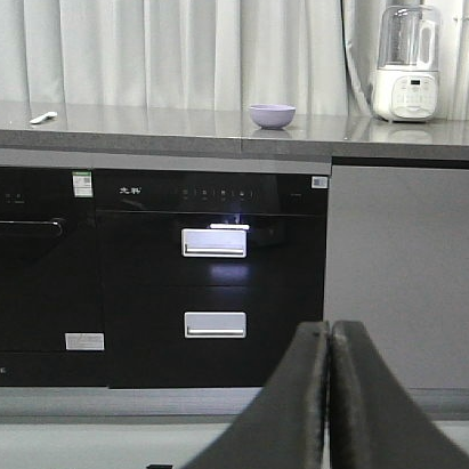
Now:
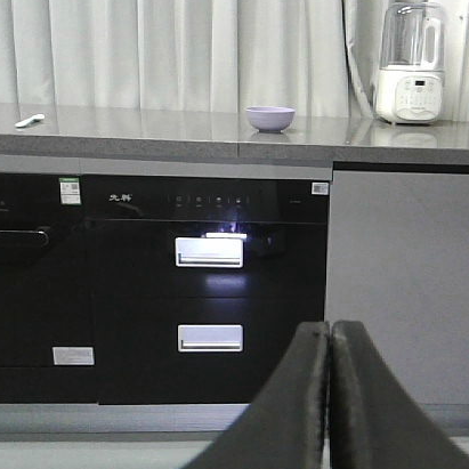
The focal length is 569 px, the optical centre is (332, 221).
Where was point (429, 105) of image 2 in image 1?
[425, 104]
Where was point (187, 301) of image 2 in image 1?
[193, 290]
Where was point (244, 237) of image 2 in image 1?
[247, 229]
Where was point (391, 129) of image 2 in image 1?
[388, 126]
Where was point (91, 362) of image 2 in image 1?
[102, 347]
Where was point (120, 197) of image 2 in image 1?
[130, 190]
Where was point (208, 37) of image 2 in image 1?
[212, 38]
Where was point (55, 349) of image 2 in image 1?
[67, 335]
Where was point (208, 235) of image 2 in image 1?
[212, 226]
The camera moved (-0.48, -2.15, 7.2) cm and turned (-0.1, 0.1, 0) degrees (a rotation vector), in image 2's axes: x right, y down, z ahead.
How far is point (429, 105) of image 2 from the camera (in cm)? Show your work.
In image 1: (425, 104)
Lens distortion: small
With the camera's turn undone = (425, 104) rotated by (0.1, -0.1, 0) degrees = (424, 103)
Shift in x = 424 - 429 = -5 px, too small to triangulate
Depth ≈ 175.9 cm
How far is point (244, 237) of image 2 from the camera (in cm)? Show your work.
In image 1: (247, 229)
Lens distortion: small
With the camera's turn undone = (247, 229) rotated by (0.1, -0.1, 0) degrees = (246, 228)
Shift in y = 228 - 237 = -9 px, too small to triangulate
Depth ≈ 141.5 cm
